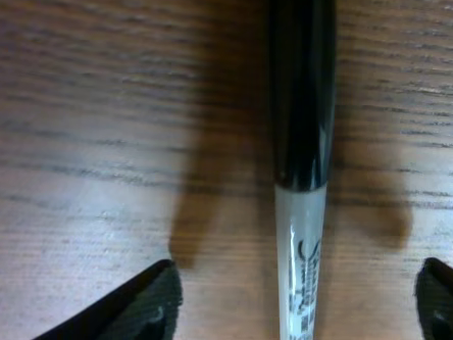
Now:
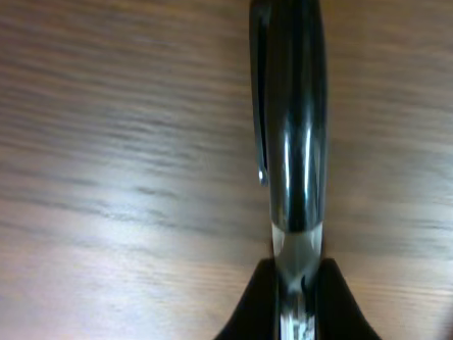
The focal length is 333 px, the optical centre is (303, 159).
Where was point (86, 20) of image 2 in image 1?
out of view
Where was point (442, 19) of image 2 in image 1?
out of view
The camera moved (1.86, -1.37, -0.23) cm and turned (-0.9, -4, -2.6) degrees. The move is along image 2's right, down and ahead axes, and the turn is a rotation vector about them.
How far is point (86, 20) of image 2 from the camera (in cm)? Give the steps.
Same point in image 1: out of view, so can't triangulate
Estimated depth ≈ 6.8 cm
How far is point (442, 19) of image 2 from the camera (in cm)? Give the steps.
Same point in image 1: out of view, so can't triangulate
Estimated depth ≈ 6.7 cm
